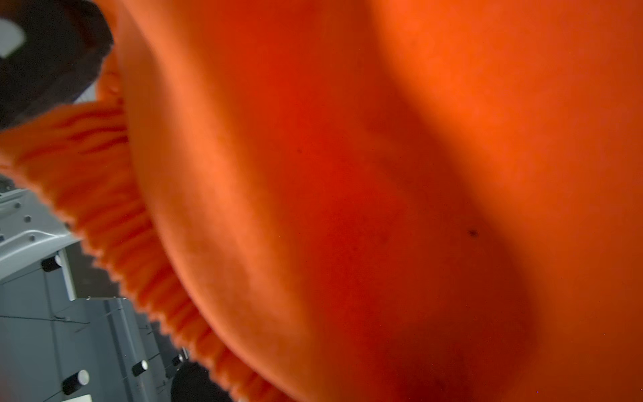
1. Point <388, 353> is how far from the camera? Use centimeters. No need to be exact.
6 cm
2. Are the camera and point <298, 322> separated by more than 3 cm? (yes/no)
Yes
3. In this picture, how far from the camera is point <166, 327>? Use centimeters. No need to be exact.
6 cm
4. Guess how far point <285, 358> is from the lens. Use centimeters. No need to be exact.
6 cm
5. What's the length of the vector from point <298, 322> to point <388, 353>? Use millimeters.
25 mm
